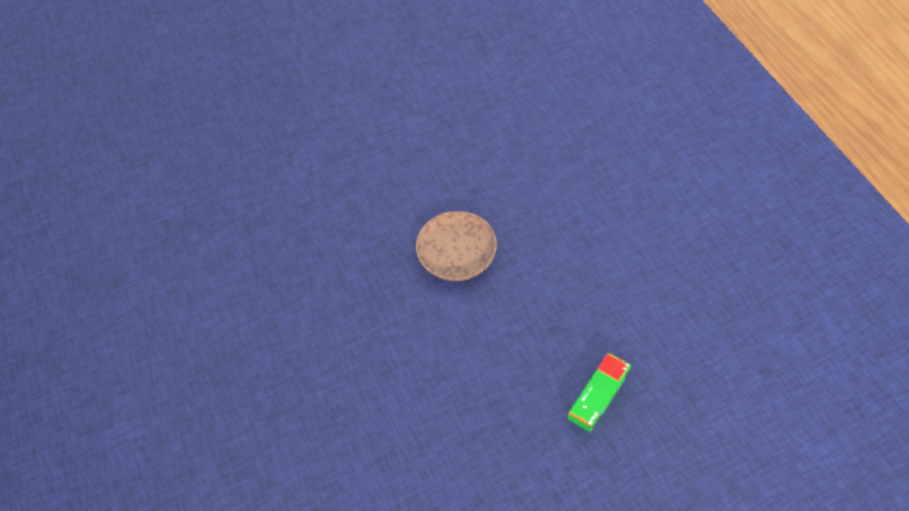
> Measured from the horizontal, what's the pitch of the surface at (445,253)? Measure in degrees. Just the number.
0
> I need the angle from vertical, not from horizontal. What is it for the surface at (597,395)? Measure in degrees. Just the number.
90
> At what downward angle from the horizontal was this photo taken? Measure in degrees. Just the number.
58
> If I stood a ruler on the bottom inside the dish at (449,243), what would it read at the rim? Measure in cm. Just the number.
0.7
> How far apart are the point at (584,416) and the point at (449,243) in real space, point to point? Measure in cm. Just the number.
18.6
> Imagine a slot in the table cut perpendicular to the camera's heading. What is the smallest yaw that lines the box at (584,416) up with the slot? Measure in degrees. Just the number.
55
